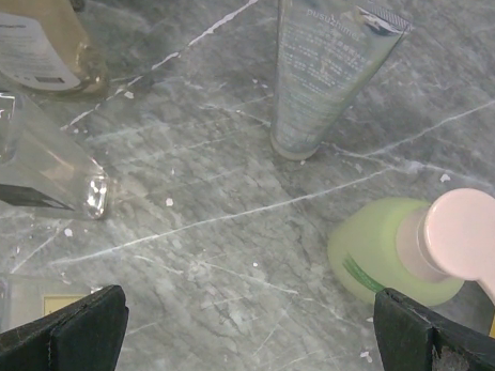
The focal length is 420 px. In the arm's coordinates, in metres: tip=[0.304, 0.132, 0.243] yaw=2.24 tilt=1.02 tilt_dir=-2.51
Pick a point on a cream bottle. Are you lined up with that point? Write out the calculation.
Cream bottle: pixel (40, 46)
Spot straight below the gripper: (247, 298)
Gap right in the picture: about -0.155 m
Gap up in the picture: about 0.180 m
Picture right, in the arm's axes = (cos(yaw), sin(yaw)) = (cos(2.24), sin(2.24)) = (-0.620, 0.784)
Picture up, in the arm's axes = (-sin(yaw), cos(yaw)) = (-0.784, -0.620)
Move = gap right * picture right + gap up * picture up = -0.155 * (-0.620, 0.784) + 0.180 * (-0.784, -0.620) = (-0.045, -0.233) m
Target = tip + move = (0.304, 0.132) + (-0.045, -0.233) = (0.259, -0.101) m
Length of the move = sqrt((-0.045)^2 + (-0.233)^2) = 0.237 m
Lined up (within 0.02 m)? 0.237 >= 0.02, so no
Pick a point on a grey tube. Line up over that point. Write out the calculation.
Grey tube: pixel (337, 41)
Spot straight below the gripper: (247, 298)
Gap right in the picture: about 0.049 m
Gap up in the picture: about 0.145 m
Picture right, in the arm's axes = (cos(yaw), sin(yaw)) = (cos(2.24), sin(2.24)) = (-0.620, 0.784)
Picture up, in the arm's axes = (-sin(yaw), cos(yaw)) = (-0.784, -0.620)
Move = gap right * picture right + gap up * picture up = 0.049 * (-0.620, 0.784) + 0.145 * (-0.784, -0.620) = (-0.144, -0.051) m
Target = tip + move = (0.304, 0.132) + (-0.144, -0.051) = (0.160, 0.081) m
Length of the move = sqrt((-0.144)^2 + (-0.051)^2) = 0.153 m
Lined up already (within 0.02 m)? 0.153 >= 0.02, so no
